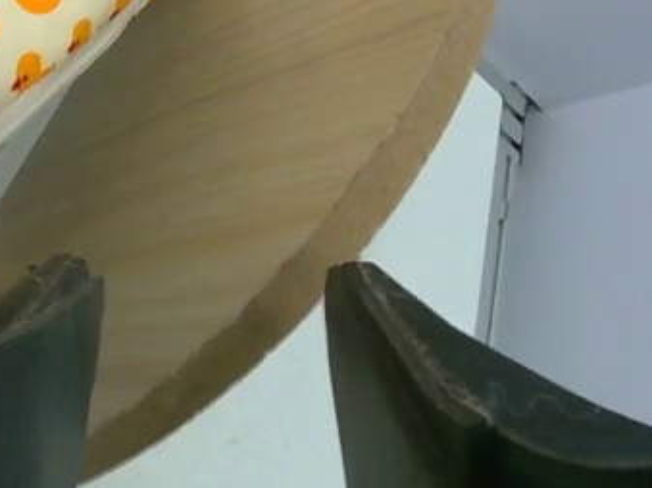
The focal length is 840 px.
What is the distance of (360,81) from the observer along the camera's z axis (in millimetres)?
195

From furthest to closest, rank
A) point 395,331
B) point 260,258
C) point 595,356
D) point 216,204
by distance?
1. point 595,356
2. point 216,204
3. point 260,258
4. point 395,331

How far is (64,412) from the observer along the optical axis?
11.7 centimetres

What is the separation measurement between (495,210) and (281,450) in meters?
0.31

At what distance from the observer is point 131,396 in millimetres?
182

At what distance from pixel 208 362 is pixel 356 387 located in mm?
64

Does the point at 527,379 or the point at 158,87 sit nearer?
the point at 527,379

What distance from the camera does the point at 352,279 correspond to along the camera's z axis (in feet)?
0.41

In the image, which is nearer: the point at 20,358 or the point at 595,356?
the point at 20,358

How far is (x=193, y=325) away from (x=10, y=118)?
6.2 centimetres

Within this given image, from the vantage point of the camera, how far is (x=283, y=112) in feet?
0.69

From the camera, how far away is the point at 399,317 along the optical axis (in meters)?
0.11

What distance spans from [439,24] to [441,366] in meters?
0.12

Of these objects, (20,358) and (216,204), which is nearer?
(20,358)

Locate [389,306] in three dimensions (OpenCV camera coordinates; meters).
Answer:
(0.008, 0.008, 0.113)

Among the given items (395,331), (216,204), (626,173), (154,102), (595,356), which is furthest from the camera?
(626,173)

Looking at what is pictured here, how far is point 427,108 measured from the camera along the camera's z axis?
18.1 centimetres

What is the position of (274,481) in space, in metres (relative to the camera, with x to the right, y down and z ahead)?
(-0.030, 0.131, 0.478)

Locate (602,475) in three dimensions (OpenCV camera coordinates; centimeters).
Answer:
(1.4, 1.2, 4.6)

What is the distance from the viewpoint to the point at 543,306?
0.71 meters

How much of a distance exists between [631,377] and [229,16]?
0.47m

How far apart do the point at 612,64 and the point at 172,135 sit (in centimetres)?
55.5

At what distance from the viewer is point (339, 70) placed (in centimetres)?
20.6
